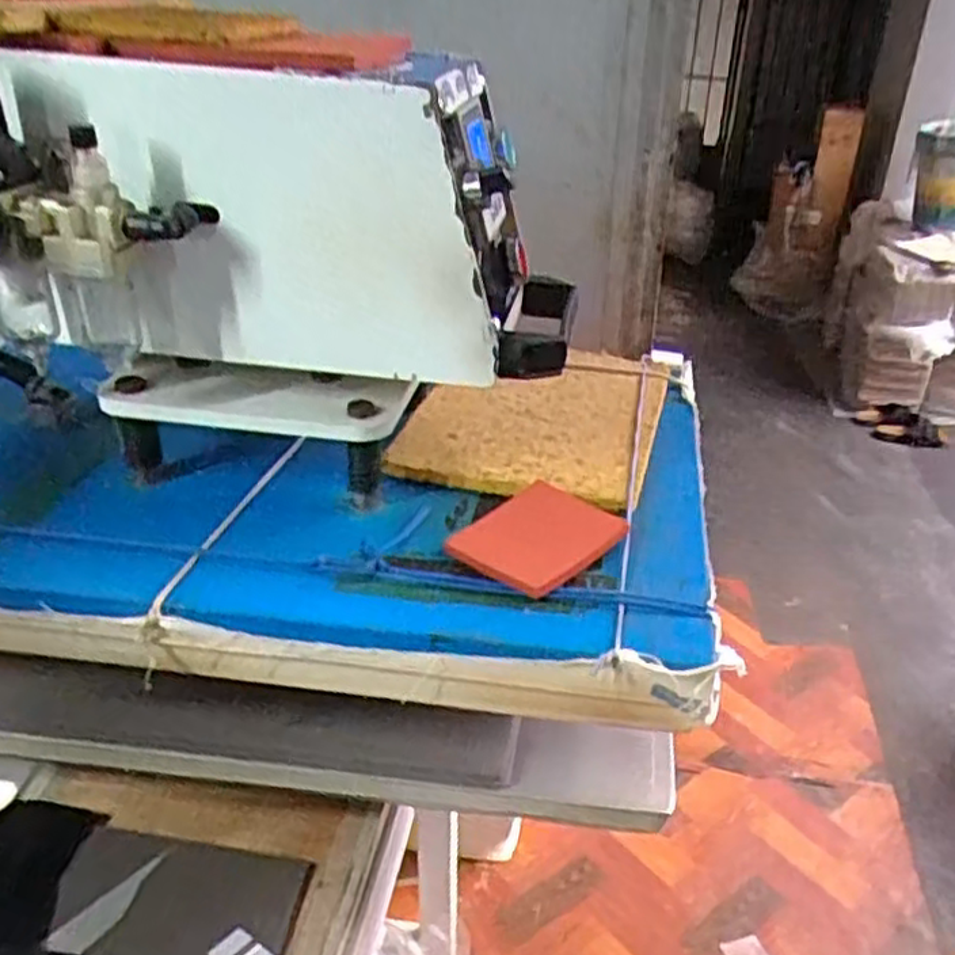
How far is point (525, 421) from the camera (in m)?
0.675
